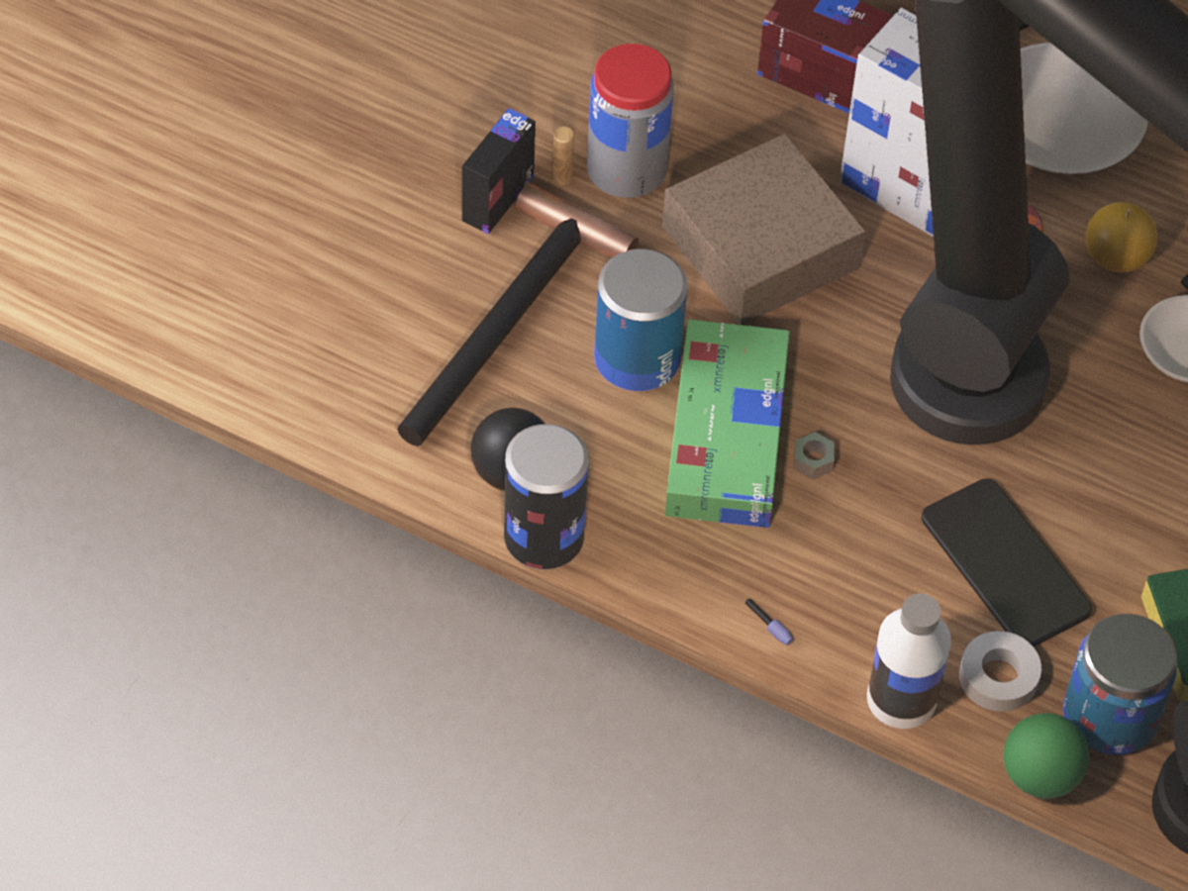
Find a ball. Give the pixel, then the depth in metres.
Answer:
[1045,755], 2.583 metres

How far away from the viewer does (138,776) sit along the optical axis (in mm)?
3330

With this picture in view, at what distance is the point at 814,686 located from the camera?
2683 millimetres

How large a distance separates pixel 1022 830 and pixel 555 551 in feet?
2.705

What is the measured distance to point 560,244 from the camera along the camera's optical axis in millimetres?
2894

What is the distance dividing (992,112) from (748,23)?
574mm

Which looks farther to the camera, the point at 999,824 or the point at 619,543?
the point at 999,824

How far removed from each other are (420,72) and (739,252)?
37.2 cm

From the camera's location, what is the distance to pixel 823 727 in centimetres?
269.2

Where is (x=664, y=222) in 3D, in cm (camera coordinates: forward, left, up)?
(292.9, -6.2, 19.5)

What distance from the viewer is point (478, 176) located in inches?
112.96

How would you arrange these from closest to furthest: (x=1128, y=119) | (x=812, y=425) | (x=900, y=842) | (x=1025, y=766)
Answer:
1. (x=1025, y=766)
2. (x=812, y=425)
3. (x=1128, y=119)
4. (x=900, y=842)

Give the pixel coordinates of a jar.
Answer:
(630, 120)

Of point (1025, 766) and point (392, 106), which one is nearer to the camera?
point (1025, 766)

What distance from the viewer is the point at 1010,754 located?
260.2cm

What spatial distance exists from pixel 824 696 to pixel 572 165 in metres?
0.561

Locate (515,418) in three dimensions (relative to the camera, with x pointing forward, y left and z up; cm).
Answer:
(273.6, 6.4, 2.2)

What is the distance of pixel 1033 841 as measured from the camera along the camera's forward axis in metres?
3.324

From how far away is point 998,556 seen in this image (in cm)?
274.8
